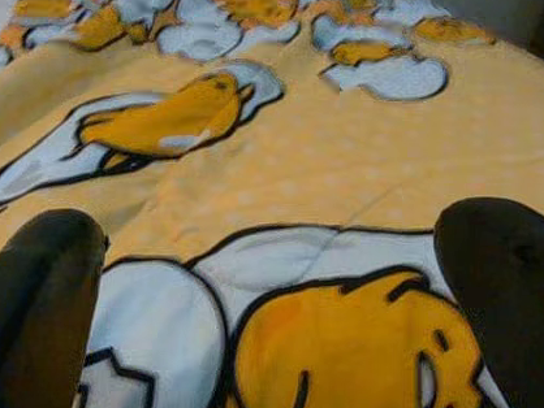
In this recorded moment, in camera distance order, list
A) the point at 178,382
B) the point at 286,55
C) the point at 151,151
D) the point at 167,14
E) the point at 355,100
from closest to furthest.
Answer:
the point at 178,382 < the point at 151,151 < the point at 355,100 < the point at 286,55 < the point at 167,14

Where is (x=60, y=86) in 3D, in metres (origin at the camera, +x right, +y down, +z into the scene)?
(-0.182, -0.101, 0.439)

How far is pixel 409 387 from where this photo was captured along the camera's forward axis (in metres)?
0.265

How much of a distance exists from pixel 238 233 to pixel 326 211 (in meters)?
0.061

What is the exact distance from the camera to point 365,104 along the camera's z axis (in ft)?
1.571

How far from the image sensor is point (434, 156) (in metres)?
0.409

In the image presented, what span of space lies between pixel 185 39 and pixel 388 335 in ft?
1.516

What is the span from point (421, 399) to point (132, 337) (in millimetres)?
147

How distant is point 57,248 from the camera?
0.259ft

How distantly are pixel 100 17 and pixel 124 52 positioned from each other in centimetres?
4.3

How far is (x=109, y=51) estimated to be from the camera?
53.0 centimetres

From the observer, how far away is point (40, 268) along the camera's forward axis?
72mm

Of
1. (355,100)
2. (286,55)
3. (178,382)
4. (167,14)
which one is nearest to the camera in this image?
(178,382)

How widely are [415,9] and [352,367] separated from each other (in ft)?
2.104

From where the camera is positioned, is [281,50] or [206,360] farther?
[281,50]

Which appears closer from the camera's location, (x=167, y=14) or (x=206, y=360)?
(x=206, y=360)

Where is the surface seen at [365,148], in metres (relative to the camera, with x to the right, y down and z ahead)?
(0.071, -0.043, 0.412)

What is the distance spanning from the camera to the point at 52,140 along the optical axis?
36.5 centimetres

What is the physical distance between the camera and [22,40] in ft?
1.771

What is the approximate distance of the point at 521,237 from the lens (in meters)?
0.083

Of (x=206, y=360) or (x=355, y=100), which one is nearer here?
(x=206, y=360)

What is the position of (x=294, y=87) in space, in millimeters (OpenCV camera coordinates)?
(21, -110, 501)
